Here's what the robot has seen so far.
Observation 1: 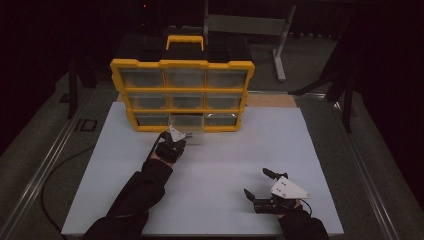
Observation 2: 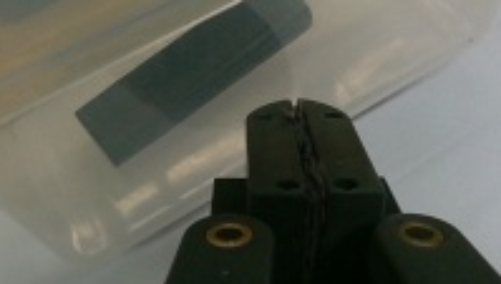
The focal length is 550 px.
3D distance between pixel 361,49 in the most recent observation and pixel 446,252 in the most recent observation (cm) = 11
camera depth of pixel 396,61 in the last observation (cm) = 17
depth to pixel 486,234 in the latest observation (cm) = 14
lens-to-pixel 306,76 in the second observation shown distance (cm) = 16
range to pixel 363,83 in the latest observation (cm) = 16
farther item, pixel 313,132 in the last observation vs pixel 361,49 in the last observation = pixel 361,49 in the last observation
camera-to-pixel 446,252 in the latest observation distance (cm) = 7
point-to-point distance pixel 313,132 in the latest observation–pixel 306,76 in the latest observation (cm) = 7
